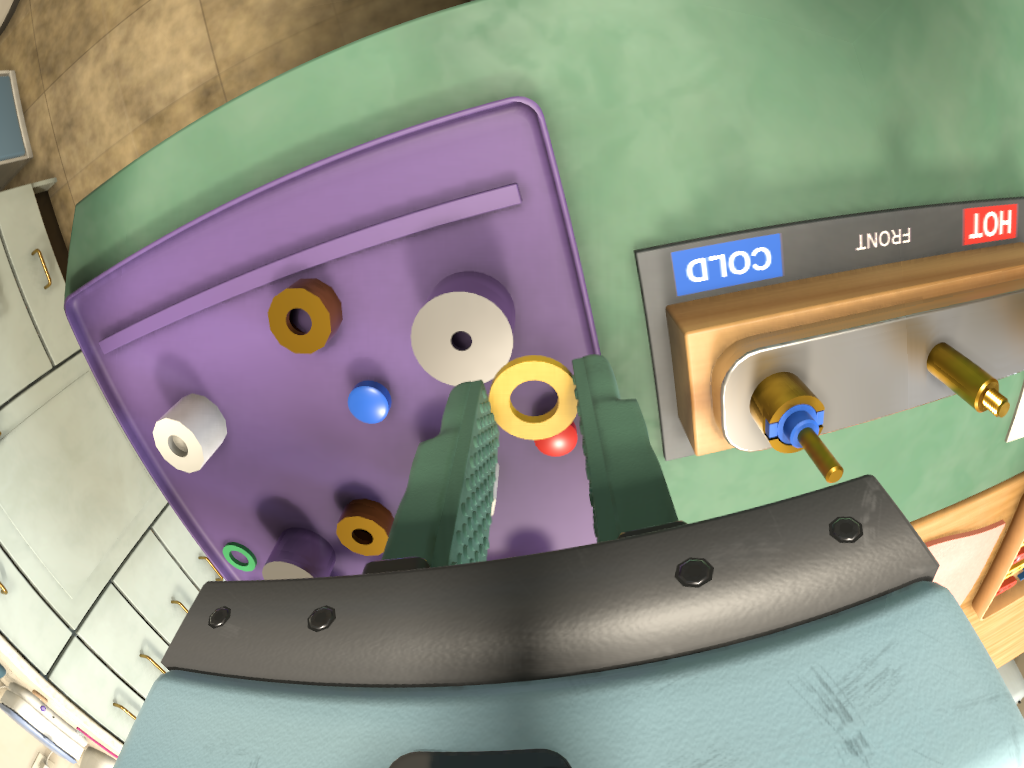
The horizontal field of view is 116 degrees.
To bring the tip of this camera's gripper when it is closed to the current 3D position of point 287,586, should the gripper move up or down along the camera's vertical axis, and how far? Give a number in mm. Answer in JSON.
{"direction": "down", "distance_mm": 28}

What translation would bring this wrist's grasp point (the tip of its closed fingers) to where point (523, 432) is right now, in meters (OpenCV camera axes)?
(-0.003, 0.011, 0.002)

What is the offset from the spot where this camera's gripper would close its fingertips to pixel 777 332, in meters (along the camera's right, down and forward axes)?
(0.114, -0.027, 0.055)

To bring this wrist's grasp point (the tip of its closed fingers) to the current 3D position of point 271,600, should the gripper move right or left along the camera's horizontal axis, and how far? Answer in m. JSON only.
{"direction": "left", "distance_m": 0.044}

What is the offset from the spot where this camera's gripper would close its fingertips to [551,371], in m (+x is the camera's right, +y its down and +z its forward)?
(0.005, -0.008, -0.008)

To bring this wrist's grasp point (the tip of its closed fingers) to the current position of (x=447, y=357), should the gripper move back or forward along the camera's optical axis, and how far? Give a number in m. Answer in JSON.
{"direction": "forward", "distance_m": 0.079}

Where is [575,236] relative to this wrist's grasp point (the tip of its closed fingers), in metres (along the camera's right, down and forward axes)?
(0.025, -0.077, 0.089)

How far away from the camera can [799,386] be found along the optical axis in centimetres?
19.1

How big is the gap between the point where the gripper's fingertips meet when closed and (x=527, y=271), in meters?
0.112

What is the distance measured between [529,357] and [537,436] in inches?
1.02

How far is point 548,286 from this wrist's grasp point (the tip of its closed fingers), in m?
0.112

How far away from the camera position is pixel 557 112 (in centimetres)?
21.4

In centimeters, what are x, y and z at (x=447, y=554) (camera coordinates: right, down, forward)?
(-1.2, 3.1, 8.8)

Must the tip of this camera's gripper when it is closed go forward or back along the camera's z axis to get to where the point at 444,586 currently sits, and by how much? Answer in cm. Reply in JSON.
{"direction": "back", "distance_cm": 8.9}

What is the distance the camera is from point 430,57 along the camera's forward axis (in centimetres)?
20.2

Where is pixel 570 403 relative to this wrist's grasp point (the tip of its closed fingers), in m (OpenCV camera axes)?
(0.011, 0.002, -0.003)

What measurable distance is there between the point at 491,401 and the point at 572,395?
0.079 ft

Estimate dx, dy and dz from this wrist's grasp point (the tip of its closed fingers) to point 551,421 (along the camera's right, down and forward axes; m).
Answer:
(0.005, 0.007, 0.000)

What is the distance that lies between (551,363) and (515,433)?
0.026 meters

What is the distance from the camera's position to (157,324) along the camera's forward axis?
259mm
